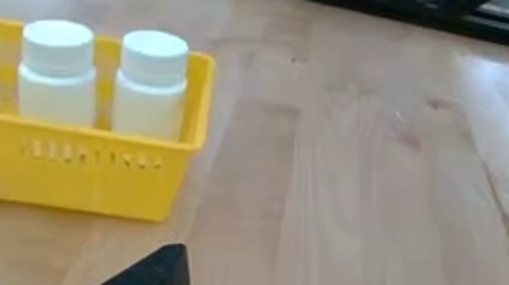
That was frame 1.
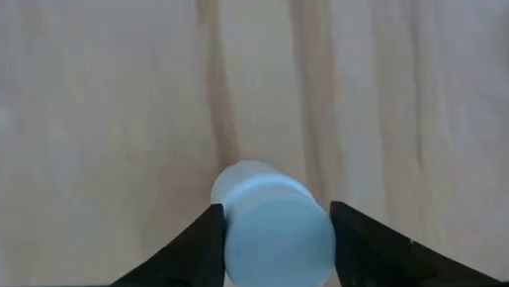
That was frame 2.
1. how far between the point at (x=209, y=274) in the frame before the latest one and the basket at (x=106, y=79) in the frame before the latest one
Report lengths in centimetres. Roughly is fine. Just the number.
14
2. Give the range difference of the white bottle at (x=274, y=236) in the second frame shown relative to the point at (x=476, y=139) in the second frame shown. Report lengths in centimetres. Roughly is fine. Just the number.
-10
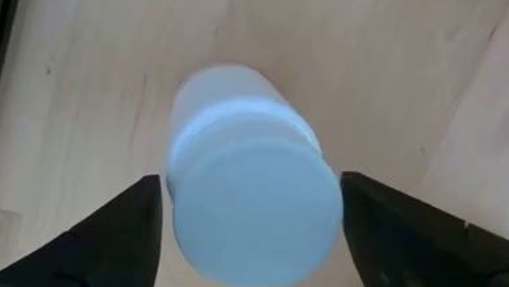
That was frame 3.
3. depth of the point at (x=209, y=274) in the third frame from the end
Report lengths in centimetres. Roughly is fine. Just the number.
29
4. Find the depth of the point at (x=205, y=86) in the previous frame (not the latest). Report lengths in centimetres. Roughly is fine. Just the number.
16
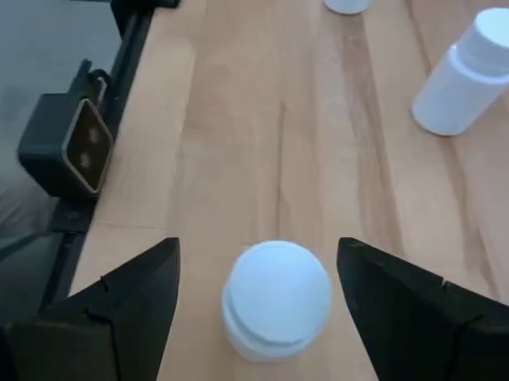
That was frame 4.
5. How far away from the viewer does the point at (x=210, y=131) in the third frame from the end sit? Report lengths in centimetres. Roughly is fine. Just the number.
16
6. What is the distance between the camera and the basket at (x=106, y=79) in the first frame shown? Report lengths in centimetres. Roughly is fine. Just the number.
36
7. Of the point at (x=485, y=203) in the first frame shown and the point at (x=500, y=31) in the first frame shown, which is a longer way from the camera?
point at (x=500, y=31) in the first frame shown
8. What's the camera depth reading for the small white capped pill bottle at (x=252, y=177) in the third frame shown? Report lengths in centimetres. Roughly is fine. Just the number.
8
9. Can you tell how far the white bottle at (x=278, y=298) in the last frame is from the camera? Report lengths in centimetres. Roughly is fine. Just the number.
12
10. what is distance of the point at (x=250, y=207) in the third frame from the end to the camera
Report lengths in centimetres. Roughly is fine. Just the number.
9
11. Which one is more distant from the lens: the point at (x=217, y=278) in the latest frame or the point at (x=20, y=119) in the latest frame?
point at (x=20, y=119) in the latest frame
